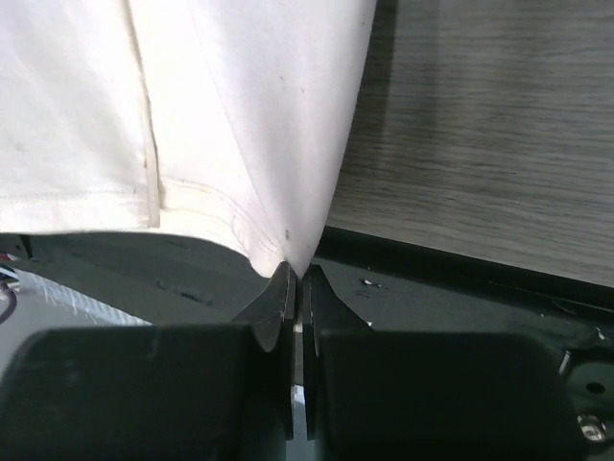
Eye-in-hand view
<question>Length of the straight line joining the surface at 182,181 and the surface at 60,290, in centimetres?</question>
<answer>25 centimetres</answer>
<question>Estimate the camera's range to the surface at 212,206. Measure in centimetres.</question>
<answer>20 centimetres</answer>
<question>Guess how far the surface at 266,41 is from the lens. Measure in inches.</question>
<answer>6 inches</answer>
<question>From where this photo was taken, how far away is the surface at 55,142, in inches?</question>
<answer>8 inches</answer>
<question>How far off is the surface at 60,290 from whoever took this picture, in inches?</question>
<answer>14 inches</answer>
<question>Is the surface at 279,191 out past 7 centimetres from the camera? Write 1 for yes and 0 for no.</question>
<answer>1</answer>
